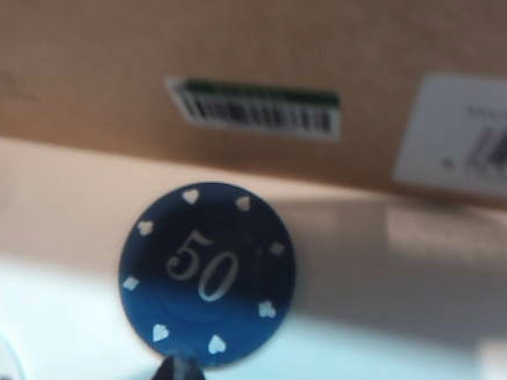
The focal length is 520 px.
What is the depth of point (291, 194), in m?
0.115
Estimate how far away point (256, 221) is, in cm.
11.3
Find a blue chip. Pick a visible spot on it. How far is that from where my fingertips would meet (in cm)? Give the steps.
Where the fingertips would meet: pixel (181, 359), depth ≈ 9.6 cm
Blue chip: pixel (206, 267), depth ≈ 11.1 cm
Ahead = object depth - fingertip depth = 11.1 - 9.6 = 1.5 cm
Right of the fingertips ≈ 0.4 cm
Down from the fingertips ≈ -1.3 cm
Straight-line distance = sqrt(ahead^2 + right^2 + down^2) = sqrt(1.5^2 + 0.4^2 + (-1.3)^2) = 2.0 cm
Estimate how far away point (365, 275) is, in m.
0.106
